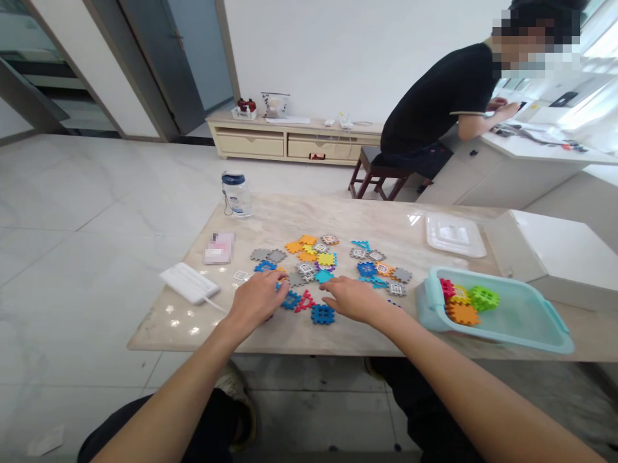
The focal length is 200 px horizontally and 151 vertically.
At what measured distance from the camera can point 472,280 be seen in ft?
1.729

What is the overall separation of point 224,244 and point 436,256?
2.257 feet

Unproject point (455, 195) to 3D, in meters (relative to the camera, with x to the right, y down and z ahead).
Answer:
(0.758, -0.247, 1.049)

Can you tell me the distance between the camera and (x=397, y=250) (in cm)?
68.1

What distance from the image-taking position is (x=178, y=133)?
213.2cm

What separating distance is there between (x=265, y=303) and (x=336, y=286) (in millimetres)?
138

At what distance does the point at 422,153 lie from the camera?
107.4 centimetres

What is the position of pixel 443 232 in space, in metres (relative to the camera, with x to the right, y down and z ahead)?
(0.498, 0.003, 0.760)

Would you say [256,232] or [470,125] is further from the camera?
[470,125]

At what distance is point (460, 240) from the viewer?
0.727m

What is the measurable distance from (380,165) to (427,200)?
1.412ft

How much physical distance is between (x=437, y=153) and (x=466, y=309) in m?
1.037

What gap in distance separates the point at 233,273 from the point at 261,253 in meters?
0.107

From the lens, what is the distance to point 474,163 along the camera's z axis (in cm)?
94.8

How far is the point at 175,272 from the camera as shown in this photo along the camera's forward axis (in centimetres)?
52.4

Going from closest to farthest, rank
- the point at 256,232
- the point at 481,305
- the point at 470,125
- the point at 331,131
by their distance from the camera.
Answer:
the point at 481,305
the point at 256,232
the point at 470,125
the point at 331,131

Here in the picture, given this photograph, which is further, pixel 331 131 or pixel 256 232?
pixel 331 131

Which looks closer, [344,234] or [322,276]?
[322,276]

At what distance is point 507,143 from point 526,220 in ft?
1.697

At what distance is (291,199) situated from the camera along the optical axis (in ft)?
2.767

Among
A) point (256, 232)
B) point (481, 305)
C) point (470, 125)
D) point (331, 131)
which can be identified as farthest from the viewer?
point (331, 131)

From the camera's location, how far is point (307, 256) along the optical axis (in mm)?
622

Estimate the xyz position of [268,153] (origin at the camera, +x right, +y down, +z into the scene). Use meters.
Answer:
(-0.367, -0.940, 1.823)
